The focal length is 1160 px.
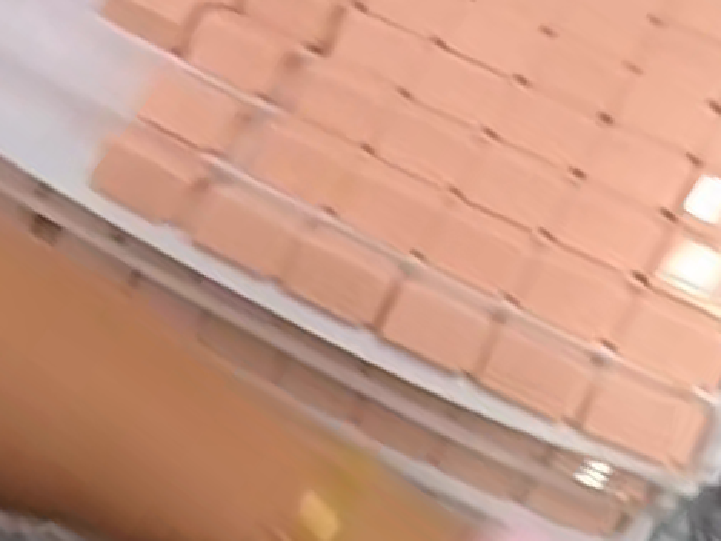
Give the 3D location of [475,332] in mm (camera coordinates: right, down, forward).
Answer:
(40, 21, 404)

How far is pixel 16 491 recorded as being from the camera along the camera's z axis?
29.2cm

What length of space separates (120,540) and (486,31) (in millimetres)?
263

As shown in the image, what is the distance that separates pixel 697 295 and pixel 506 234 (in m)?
0.071

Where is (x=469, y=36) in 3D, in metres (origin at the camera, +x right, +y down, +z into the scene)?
(0.044, -0.095, 0.467)

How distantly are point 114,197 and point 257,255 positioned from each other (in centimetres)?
6.1

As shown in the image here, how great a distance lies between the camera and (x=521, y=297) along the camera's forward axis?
420 mm

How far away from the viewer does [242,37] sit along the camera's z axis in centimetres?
45.2

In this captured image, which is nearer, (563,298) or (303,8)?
(563,298)

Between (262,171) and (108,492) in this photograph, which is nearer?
(108,492)

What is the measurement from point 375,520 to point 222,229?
0.152 metres

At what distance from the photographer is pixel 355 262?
41.4cm

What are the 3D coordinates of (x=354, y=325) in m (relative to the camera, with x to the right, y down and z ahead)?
(-0.002, 0.019, 0.417)

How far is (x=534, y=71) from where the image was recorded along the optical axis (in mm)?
461

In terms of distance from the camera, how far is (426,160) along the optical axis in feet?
1.442

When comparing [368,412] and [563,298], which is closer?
[563,298]

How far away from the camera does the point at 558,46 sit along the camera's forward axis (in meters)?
0.466

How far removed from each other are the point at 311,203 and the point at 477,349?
82mm

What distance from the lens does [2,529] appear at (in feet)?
2.112

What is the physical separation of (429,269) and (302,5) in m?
0.124

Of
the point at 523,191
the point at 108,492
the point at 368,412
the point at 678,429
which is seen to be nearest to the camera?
the point at 108,492

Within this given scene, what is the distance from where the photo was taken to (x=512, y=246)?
425 mm

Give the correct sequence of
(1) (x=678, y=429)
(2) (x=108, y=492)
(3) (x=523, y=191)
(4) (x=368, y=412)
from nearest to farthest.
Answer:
(2) (x=108, y=492), (1) (x=678, y=429), (3) (x=523, y=191), (4) (x=368, y=412)
